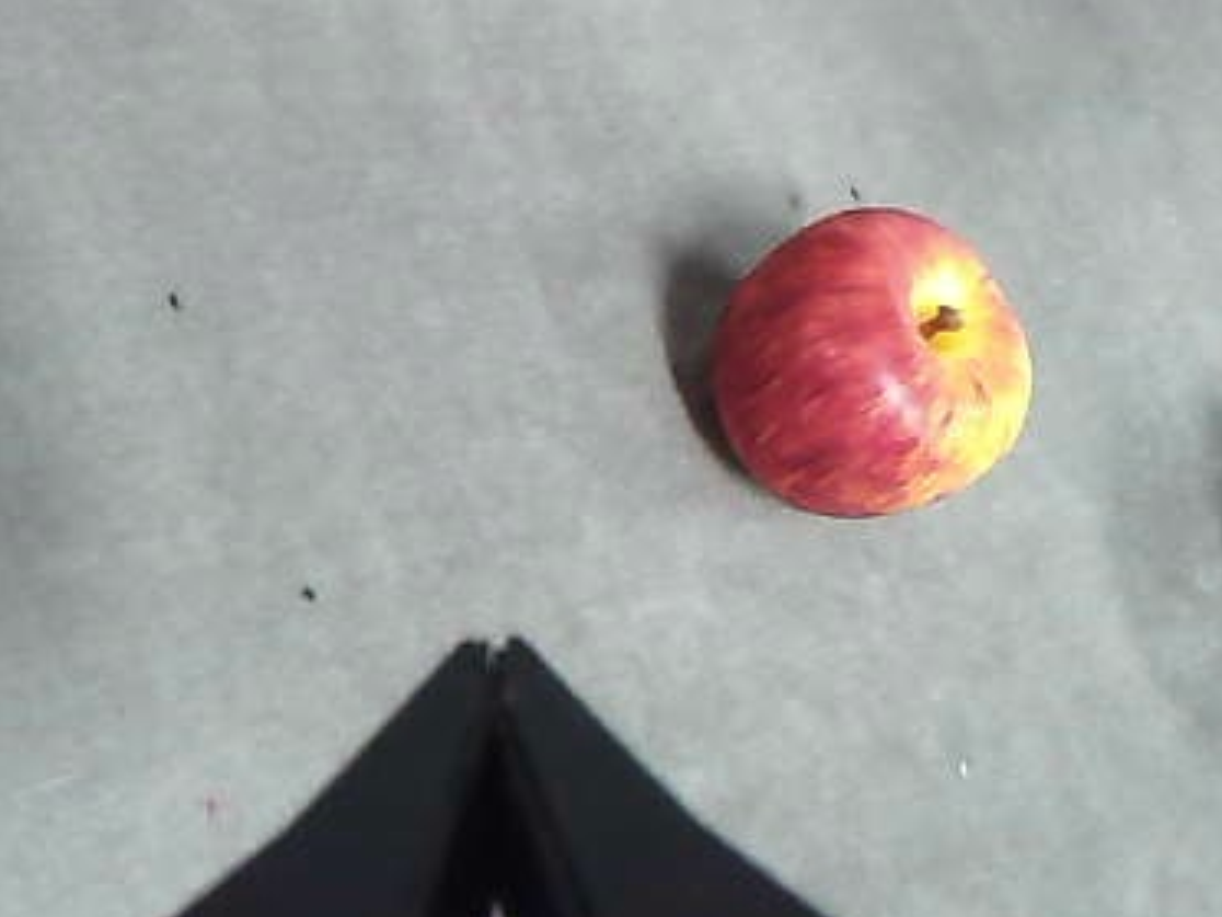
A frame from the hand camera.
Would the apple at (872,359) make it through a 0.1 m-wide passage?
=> Yes.
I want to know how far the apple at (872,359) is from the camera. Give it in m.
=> 0.353 m.
